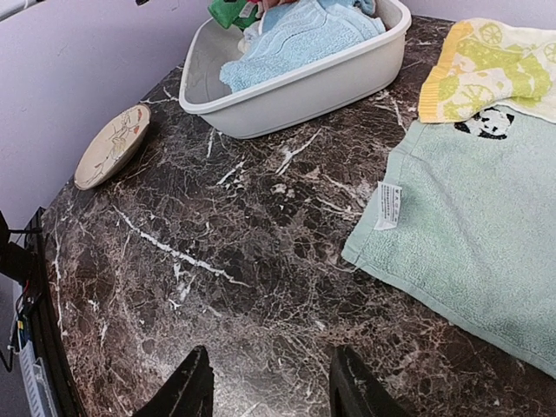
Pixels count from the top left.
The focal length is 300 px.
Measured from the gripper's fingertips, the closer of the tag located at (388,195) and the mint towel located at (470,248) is the tag.
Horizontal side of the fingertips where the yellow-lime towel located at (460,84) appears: right
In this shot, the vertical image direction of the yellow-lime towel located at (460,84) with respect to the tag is up.
